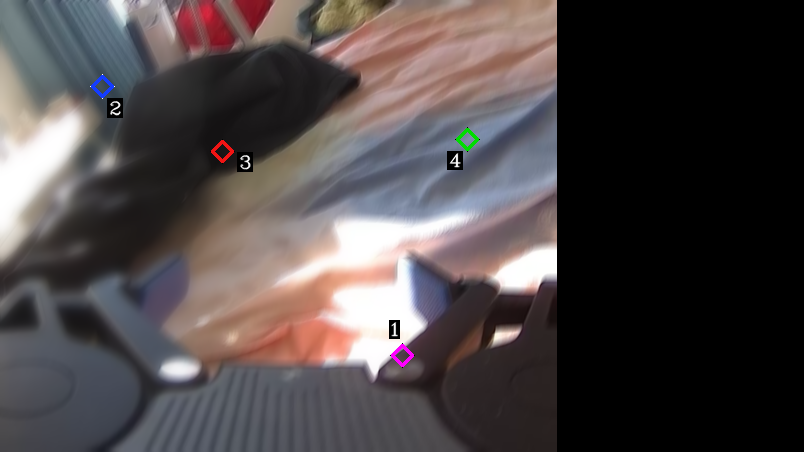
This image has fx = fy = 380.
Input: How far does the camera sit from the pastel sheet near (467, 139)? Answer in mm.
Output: 292 mm.
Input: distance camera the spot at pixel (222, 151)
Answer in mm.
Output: 466 mm.
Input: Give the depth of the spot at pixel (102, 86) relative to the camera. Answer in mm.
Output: 1743 mm.
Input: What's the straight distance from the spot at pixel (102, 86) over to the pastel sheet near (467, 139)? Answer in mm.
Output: 1916 mm.
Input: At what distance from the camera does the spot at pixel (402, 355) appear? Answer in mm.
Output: 65 mm.
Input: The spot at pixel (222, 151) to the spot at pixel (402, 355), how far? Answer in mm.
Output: 427 mm.
